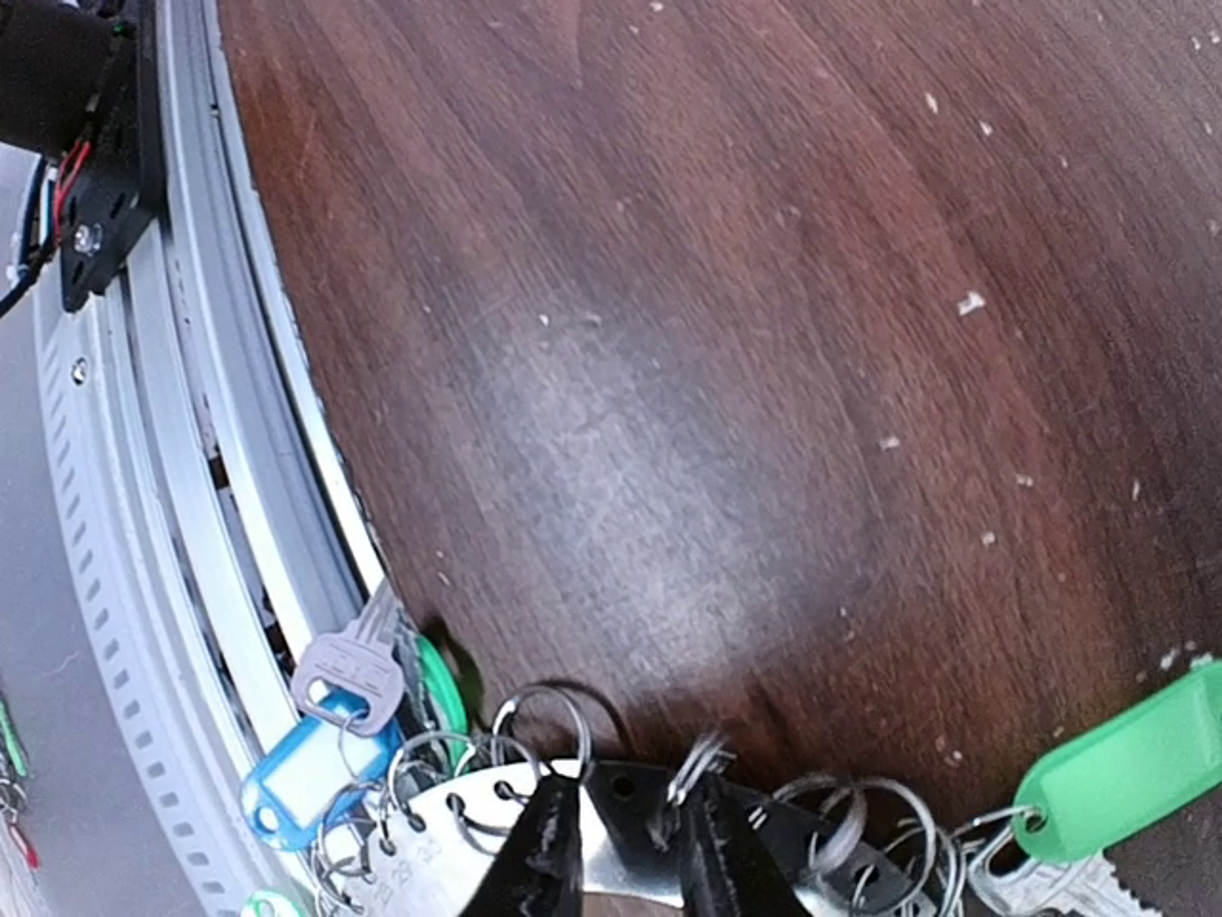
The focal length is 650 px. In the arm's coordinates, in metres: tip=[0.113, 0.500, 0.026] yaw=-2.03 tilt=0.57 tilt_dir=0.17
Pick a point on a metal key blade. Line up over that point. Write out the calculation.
Metal key blade: at (350, 660)
Where the gripper would land: (644, 785)
Gap right in the picture: about -0.066 m
Gap up in the picture: about 0.014 m
Picture right, in the arm's axes = (cos(yaw), sin(yaw)) = (cos(-2.03), sin(-2.03)) = (-0.443, -0.896)
Picture up, in the arm's axes = (-sin(yaw), cos(yaw)) = (0.896, -0.443)
Move = gap right * picture right + gap up * picture up = -0.066 * (-0.443, -0.896) + 0.014 * (0.896, -0.443) = (0.042, 0.053) m
New position = tip + move = (0.113, 0.500) + (0.042, 0.053) = (0.155, 0.553) m
Length of the move = sqrt(0.042^2 + 0.053^2) = 0.068 m
Lined up to begin with (within 0.02 m)? 0.068 >= 0.02, so no
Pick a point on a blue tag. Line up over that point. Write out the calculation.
Blue tag: at (291, 788)
Where the gripper would land: (644, 785)
Gap right in the picture: about -0.081 m
Gap up in the picture: about -0.018 m
Picture right, in the arm's axes = (cos(yaw), sin(yaw)) = (cos(-2.03), sin(-2.03)) = (-0.443, -0.896)
Picture up, in the arm's axes = (-sin(yaw), cos(yaw)) = (0.896, -0.443)
Move = gap right * picture right + gap up * picture up = -0.081 * (-0.443, -0.896) + (-0.018) * (0.896, -0.443) = (0.020, 0.081) m
New position = tip + move = (0.113, 0.500) + (0.020, 0.081) = (0.133, 0.581) m
Length of the move = sqrt(0.020^2 + 0.081^2) = 0.083 m
Lined up to begin with (within 0.02 m)? 0.083 >= 0.02, so no
